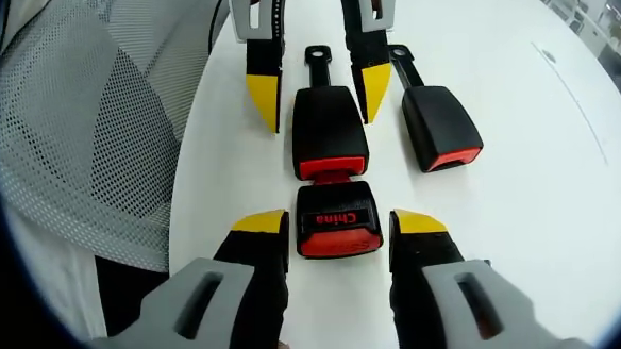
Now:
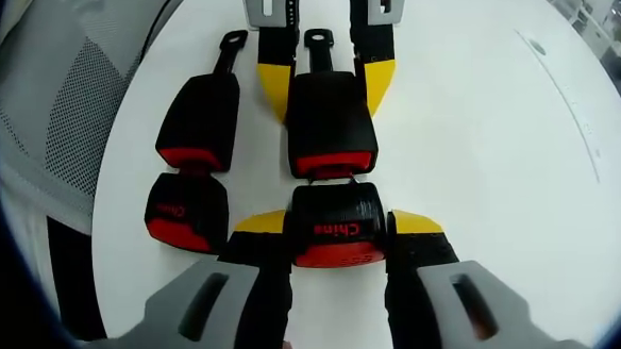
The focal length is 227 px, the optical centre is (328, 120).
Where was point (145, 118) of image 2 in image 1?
[234, 128]
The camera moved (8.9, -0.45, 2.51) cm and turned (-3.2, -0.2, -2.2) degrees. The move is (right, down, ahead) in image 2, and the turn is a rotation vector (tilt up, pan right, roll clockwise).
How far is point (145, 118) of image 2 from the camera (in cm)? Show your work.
Match in image 1: (234, 128)
Lens distortion: too large to triangulate
Estimated depth ≈ 15.8 cm
